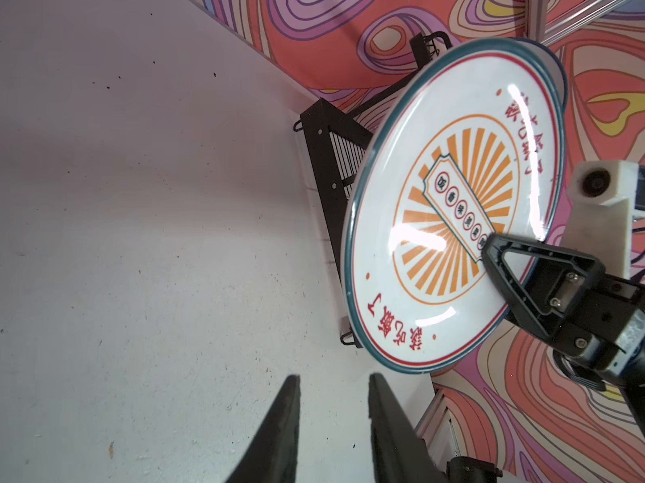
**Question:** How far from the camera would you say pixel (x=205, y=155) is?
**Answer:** Estimated at 0.34 m.

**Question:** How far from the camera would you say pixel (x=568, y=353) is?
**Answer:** Estimated at 0.18 m.

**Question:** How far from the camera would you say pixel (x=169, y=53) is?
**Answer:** Estimated at 0.34 m.

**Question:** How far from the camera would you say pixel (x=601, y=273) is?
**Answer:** Estimated at 0.19 m.

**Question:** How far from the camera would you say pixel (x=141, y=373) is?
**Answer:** Estimated at 0.23 m.

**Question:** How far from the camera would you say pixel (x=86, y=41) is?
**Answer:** Estimated at 0.27 m.

